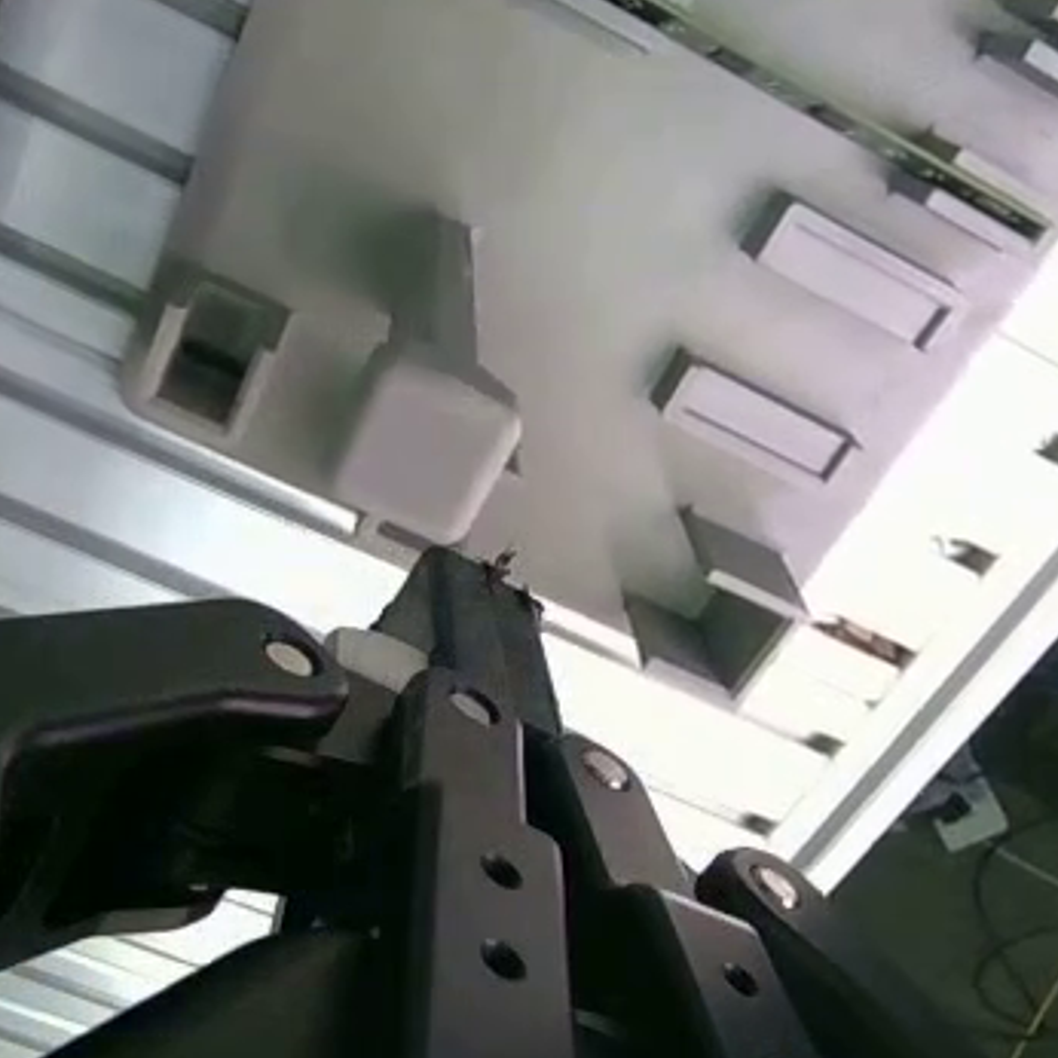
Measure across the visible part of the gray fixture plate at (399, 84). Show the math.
Actual span ≈ 21.4 cm
Edges: (210, 127), (883, 469)
Span in pixels = sqrt((883 - 210)^2 + (469 - 127)^2) = 755 px
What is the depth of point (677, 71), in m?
0.304
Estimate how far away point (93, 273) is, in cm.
34.3
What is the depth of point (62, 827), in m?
0.098
